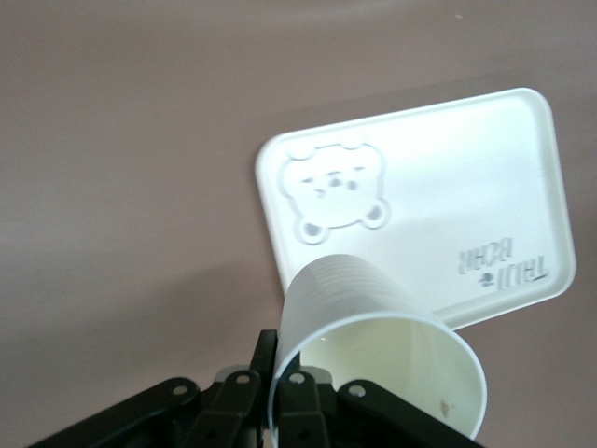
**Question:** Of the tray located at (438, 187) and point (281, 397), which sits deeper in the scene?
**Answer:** the tray located at (438, 187)

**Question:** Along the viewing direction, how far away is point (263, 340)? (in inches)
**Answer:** 6 inches

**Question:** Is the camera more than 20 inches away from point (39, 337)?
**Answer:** no

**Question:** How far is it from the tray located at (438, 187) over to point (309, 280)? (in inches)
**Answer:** 9 inches

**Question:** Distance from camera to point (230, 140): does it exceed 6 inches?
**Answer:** yes

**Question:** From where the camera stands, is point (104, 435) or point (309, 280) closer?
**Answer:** point (104, 435)

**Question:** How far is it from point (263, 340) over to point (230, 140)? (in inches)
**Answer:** 8 inches

